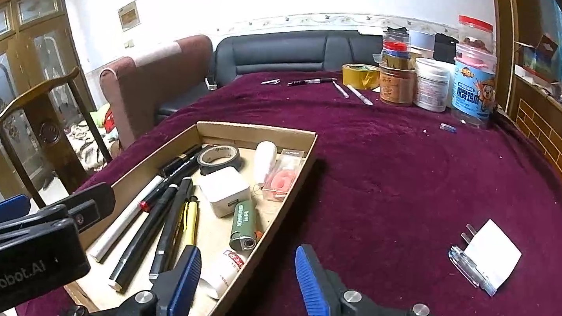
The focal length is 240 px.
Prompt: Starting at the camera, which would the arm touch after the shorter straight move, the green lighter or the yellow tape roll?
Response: the green lighter

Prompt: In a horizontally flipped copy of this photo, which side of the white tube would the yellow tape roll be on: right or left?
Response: left

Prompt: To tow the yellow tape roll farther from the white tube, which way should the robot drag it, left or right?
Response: right

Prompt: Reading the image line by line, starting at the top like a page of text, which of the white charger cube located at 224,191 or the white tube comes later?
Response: the white tube

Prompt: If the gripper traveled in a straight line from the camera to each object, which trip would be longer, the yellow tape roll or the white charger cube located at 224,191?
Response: the yellow tape roll

